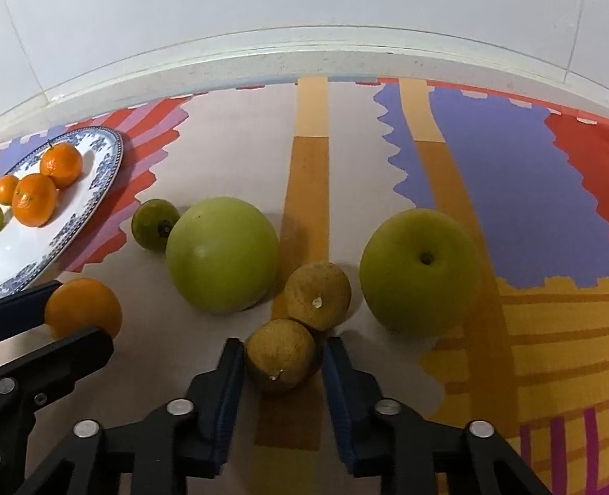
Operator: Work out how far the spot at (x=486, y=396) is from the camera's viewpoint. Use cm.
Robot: In camera coordinates, the spot at (x=486, y=396) has a depth of 10.9 centimeters.
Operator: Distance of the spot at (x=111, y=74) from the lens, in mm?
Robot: The estimated depth of the spot at (x=111, y=74) from the camera is 256 millimeters.
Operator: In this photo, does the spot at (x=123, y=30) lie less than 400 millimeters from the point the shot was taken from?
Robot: yes
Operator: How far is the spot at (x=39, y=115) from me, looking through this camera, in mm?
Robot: The spot at (x=39, y=115) has a depth from the camera of 269 millimeters.
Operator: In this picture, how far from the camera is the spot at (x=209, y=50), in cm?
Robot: From where the picture was taken, the spot at (x=209, y=50) is about 24.5 centimeters away.
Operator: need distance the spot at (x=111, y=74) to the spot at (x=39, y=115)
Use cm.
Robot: Between the spot at (x=111, y=74) and the spot at (x=39, y=115), the distance is 12.6 centimeters.
